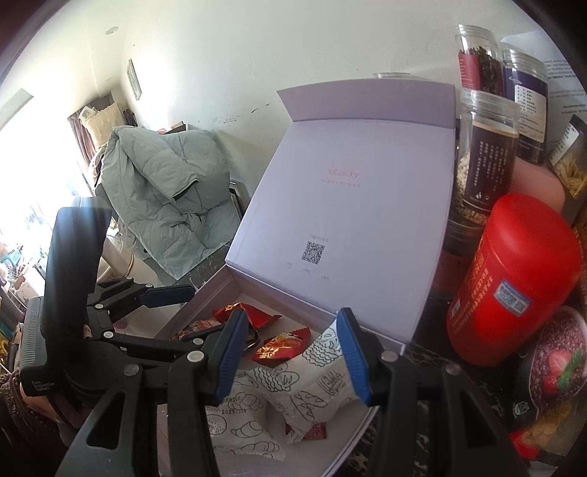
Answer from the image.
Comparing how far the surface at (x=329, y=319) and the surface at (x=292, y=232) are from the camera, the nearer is the surface at (x=329, y=319).
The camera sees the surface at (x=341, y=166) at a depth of 22.9 centimeters.
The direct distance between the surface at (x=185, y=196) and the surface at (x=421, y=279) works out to 79.4 centimeters.
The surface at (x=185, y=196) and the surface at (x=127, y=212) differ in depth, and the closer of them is the surface at (x=127, y=212).
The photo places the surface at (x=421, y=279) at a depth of 16.1 centimeters.
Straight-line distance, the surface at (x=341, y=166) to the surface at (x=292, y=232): 9.1 centimeters.
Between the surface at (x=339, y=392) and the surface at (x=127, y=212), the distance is 78.0 centimeters.
